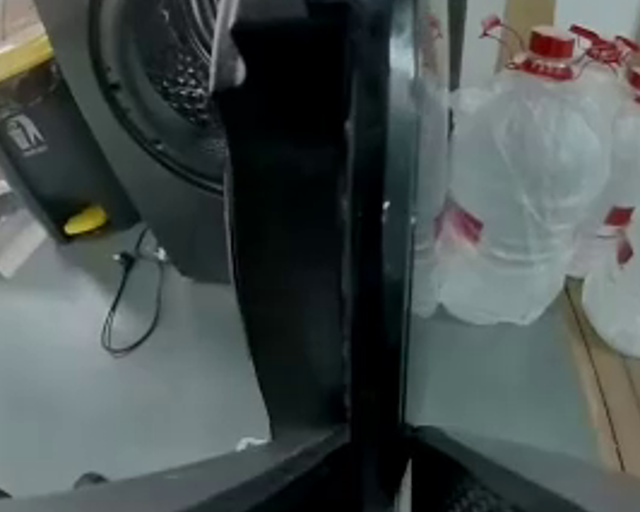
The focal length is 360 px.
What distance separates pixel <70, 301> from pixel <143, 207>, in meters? I get 0.426 meters.
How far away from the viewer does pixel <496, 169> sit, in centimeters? About 46.8 centimeters from the camera.
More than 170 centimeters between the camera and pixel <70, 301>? No
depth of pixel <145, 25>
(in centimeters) Looks like 47.6 centimeters.
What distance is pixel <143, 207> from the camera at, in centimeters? About 72.3 centimeters.
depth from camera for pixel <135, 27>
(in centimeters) Roughly 47.6 centimeters from the viewpoint.
